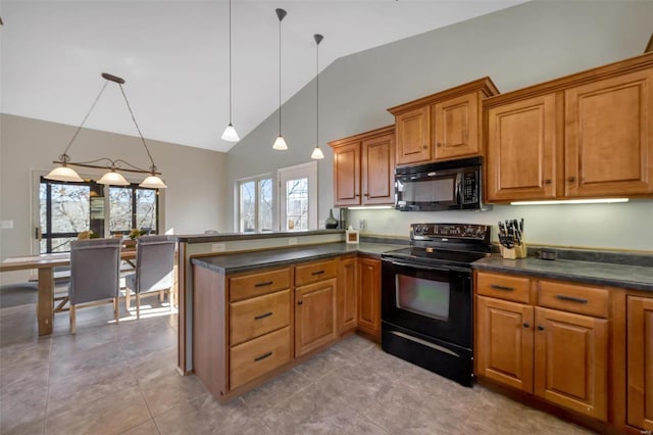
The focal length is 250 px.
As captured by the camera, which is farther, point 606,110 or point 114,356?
point 114,356

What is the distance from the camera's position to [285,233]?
2.76 m

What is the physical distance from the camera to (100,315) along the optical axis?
132 inches

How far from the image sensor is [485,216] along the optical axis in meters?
2.49

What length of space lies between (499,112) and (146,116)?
17.9 ft

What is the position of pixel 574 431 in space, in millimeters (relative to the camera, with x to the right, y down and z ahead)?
(1517, 1305, 1550)

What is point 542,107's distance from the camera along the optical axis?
1.90m

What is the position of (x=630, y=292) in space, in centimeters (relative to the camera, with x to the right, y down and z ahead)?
(169, 42, 141)

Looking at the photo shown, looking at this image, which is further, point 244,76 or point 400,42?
point 244,76

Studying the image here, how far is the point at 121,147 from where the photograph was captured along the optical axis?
16.7 feet

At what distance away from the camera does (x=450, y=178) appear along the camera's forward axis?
91.0 inches

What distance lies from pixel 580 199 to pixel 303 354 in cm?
242

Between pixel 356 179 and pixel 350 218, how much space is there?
2.35 ft

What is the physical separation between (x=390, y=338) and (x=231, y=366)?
4.69 feet

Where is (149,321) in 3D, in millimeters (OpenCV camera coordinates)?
(-2203, 1289, 3158)

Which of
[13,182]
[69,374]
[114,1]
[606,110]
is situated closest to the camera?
[606,110]

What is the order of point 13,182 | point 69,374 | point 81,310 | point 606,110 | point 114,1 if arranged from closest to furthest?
point 606,110 → point 69,374 → point 114,1 → point 81,310 → point 13,182

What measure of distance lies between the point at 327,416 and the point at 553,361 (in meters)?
1.50

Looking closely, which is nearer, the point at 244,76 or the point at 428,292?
the point at 428,292

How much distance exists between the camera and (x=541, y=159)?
1.91 metres

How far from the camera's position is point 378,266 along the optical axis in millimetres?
2559

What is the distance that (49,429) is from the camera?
1545 mm

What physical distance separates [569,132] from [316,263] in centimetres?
214
